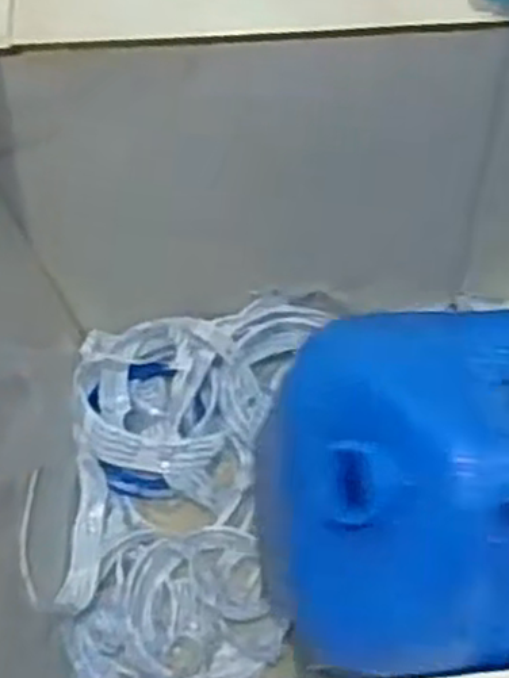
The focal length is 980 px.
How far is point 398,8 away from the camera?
2.192ft

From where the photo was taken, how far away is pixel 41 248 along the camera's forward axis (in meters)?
0.855

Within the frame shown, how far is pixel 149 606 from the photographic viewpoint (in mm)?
862

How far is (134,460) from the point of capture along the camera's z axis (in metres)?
0.881

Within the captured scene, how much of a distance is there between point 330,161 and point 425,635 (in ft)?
1.680

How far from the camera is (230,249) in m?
0.896

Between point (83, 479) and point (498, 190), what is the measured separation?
1.484ft

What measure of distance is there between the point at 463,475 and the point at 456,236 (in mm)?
526

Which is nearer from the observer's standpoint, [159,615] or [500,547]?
[500,547]

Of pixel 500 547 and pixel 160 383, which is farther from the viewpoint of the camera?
pixel 160 383

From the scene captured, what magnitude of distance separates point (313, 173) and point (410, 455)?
485 mm

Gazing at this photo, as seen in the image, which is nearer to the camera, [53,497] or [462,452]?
[462,452]

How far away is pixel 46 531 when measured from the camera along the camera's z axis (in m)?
0.876

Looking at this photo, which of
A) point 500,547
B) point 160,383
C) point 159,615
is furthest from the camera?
point 160,383

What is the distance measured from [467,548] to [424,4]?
40.6cm

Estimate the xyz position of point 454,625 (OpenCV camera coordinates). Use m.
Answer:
(0.085, 0.121, 0.430)

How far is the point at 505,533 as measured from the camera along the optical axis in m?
0.420

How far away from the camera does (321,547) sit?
45.2 cm

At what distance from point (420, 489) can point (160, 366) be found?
558 millimetres

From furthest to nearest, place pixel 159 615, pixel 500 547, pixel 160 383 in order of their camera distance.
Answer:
pixel 160 383 → pixel 159 615 → pixel 500 547

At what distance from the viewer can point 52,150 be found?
750 mm

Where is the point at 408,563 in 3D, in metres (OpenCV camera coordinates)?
(0.064, 0.093, 0.421)

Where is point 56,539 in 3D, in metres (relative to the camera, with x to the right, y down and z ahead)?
(-0.168, 0.168, 0.876)
